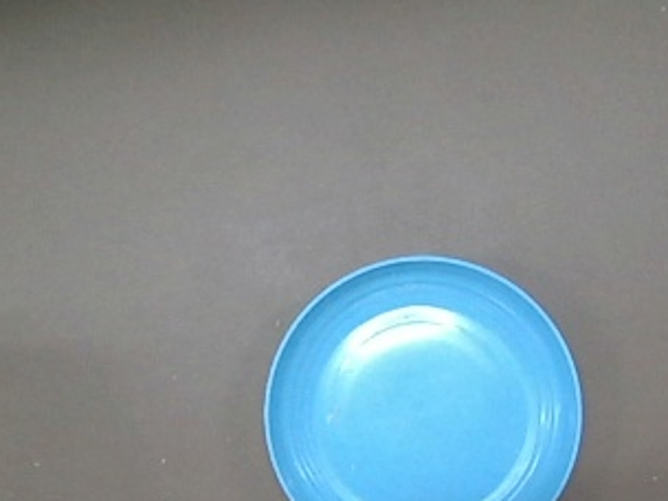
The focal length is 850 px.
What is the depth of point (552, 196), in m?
0.55
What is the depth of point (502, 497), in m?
0.55
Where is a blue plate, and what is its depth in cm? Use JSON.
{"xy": [425, 409], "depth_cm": 55.0}
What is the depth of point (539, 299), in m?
0.56
